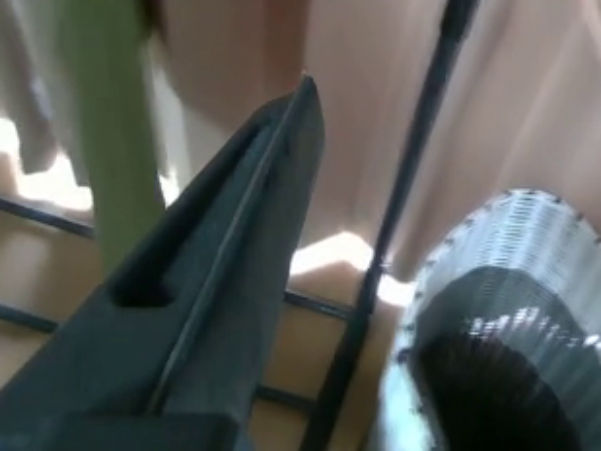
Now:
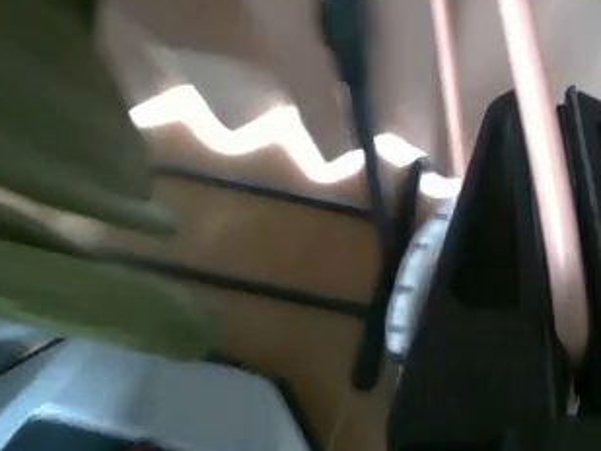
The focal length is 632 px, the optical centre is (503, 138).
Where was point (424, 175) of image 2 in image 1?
[382, 279]
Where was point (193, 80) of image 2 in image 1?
[186, 147]
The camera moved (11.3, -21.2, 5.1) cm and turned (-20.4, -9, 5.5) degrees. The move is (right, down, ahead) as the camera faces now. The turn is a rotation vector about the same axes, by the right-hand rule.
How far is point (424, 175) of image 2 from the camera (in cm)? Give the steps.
Same point in image 1: (382, 279)
Lens distortion: small
With the camera's turn undone = (382, 279) rotated by (20.4, 9, -5.5) degrees = (488, 56)
Shift in y = 56 - 175 = -119 px
Pixels from centre = 56 - 138 = -82 px
Depth = (focal length * move down - pixels from centre * move ahead) / shift = (632 * (-21.2) - (-82) * 5.1) / (-119) = (-13398.4 - (-418.2)) / (-119) = -12980.2 / (-119) = 109.1 cm
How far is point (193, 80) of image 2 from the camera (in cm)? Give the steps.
Same point in image 1: (186, 147)
Lens distortion: small
With the camera's turn undone = (186, 147) rotated by (20.4, 9, -5.5) degrees = (282, -54)
Shift in y = -54 - 80 = -134 px
Pixels from centre = -54 - 138 = -192 px
Depth = (focal length * move down - pixels from centre * move ahead) / shift = (632 * (-21.2) - (-192) * 5.1) / (-134) = (-13398.4 - (-979.2)) / (-134) = -12419.2 / (-134) = 92.7 cm
